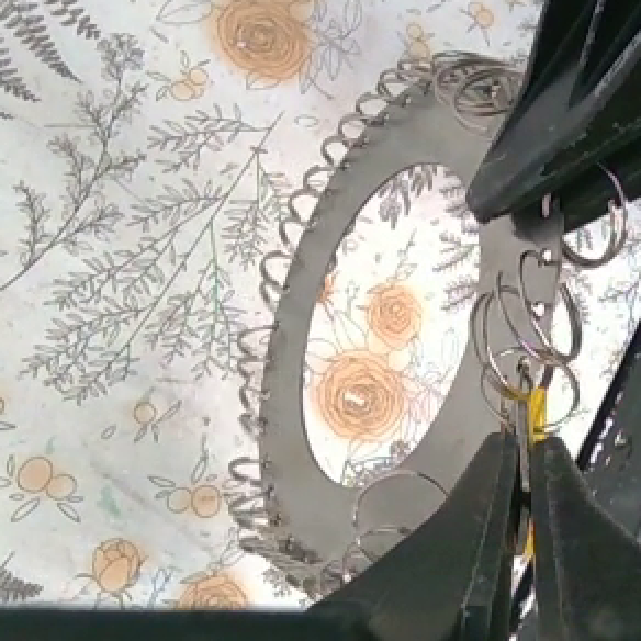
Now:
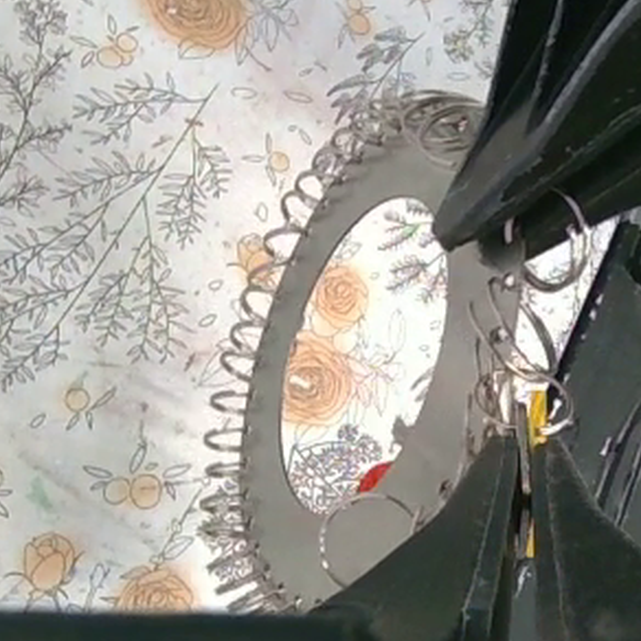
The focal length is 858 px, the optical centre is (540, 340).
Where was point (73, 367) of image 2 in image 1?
[141, 383]
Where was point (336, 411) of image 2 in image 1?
[389, 427]
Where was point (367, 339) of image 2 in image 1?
[420, 357]
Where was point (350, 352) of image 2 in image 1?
[403, 370]
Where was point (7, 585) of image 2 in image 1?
[77, 585]
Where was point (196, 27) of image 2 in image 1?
[263, 59]
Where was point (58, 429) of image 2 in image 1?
[126, 440]
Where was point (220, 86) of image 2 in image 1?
[284, 115]
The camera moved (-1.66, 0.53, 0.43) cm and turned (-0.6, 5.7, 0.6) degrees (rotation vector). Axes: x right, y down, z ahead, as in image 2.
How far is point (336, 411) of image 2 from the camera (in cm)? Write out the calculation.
Match in image 1: (389, 427)
Lens distortion: small
Corrected for the turn = (389, 427) rotated by (0.6, -5.7, -0.6) degrees = (300, 422)
Disparity in x = 300 - 336 = -36 px
Pixels from centre = 300 - 540 = -240 px
Depth = (focal length * move right - pixels from centre * move ahead) / disparity = (858 * (-1.66) - (-240) * 0.43) / (-36) = (-1424.28 - (-103.2)) / (-36) = -1321.08 / (-36) = 36.7 cm
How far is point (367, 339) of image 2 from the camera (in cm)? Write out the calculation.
Match in image 1: (420, 357)
Lens distortion: small
Corrected for the turn = (420, 357) rotated by (0.6, -5.7, -0.6) degrees = (332, 350)
Disparity in x = 332 - 367 = -35 px
Pixels from centre = 332 - 540 = -208 px
Depth = (focal length * move right - pixels from centre * move ahead) / disparity = (858 * (-1.66) - (-208) * 0.43) / (-35) = (-1424.28 - (-89.44)) / (-35) = -1334.84 / (-35) = 38.1 cm
